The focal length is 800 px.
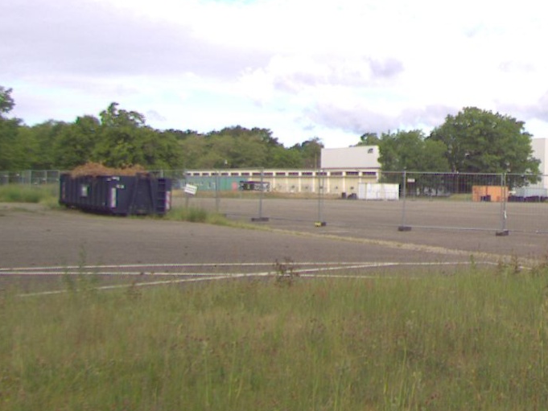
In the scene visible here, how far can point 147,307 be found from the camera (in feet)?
21.5

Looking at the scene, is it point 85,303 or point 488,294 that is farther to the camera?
point 488,294

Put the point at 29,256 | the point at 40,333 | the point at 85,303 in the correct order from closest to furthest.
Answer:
the point at 40,333, the point at 85,303, the point at 29,256

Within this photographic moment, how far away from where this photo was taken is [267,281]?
26.5ft

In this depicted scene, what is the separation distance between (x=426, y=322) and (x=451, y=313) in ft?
4.08

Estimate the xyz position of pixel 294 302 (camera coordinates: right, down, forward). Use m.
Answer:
(0.21, 0.82, 7.09)

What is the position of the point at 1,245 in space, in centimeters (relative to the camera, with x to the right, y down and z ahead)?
(-456, 68, 1506)

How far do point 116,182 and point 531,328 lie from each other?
89.7 ft

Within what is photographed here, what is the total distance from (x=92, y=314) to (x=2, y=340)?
654 millimetres

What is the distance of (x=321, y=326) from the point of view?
6.09 meters

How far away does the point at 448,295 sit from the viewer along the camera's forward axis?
24.7 ft

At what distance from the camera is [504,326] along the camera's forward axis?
6.30 metres

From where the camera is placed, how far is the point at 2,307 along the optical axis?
682 cm

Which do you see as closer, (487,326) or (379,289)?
(487,326)

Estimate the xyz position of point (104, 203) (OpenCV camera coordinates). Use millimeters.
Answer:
(-6314, -43, 32926)

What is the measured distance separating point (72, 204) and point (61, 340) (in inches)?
1253

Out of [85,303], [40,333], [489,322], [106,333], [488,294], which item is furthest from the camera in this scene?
[488,294]

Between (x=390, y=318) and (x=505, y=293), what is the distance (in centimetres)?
191

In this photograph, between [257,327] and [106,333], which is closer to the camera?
[106,333]

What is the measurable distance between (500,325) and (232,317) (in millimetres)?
2137

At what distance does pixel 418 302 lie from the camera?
668cm

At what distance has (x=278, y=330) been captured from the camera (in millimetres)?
6295

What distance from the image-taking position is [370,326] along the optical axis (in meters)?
6.23
